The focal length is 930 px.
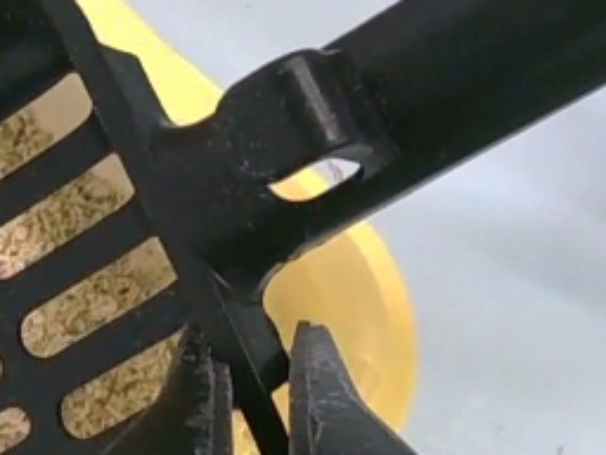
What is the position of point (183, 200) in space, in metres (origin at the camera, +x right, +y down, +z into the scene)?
(-0.017, -0.004, 0.129)

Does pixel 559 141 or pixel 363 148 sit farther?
pixel 559 141

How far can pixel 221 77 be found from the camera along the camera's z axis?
424 mm

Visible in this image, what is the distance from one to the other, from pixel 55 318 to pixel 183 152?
9.24 inches

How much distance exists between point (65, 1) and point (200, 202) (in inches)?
1.49

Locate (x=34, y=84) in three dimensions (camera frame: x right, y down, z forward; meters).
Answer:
(-0.047, -0.025, 0.160)

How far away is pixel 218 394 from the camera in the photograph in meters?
0.116

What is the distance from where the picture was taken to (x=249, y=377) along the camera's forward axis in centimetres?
12.5

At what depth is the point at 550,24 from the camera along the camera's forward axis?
4.53 inches

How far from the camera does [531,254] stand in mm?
432

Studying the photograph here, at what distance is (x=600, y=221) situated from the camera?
0.448 meters

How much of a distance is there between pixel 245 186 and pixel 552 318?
1.073 feet

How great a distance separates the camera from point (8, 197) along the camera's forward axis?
0.161m

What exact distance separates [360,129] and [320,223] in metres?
0.018

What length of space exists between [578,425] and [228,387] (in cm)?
32.5

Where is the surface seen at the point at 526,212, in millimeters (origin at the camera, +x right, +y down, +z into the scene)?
(105, -7, 439)

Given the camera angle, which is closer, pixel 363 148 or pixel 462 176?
pixel 363 148

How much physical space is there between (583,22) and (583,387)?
331 mm

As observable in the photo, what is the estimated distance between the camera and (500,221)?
1.423 ft

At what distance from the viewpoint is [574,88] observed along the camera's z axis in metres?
0.118
